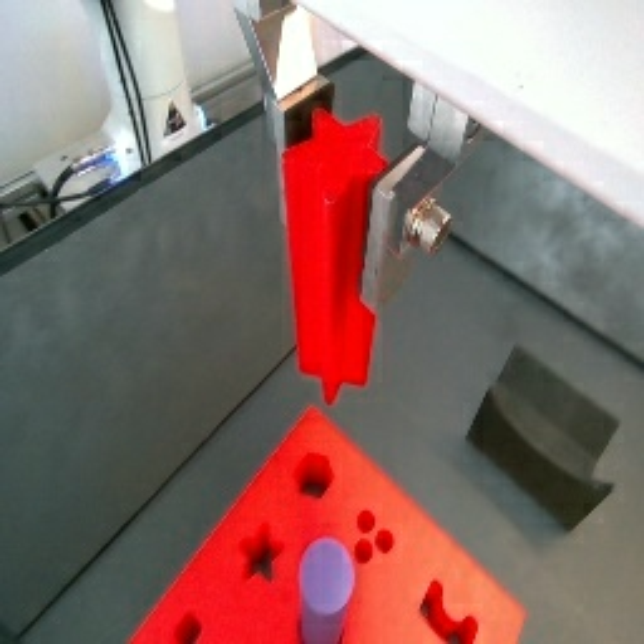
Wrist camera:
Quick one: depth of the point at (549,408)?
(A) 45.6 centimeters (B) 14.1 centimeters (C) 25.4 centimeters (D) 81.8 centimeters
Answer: A
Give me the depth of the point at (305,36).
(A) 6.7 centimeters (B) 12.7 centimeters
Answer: B
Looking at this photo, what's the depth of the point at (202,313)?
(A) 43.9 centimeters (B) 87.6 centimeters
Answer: A
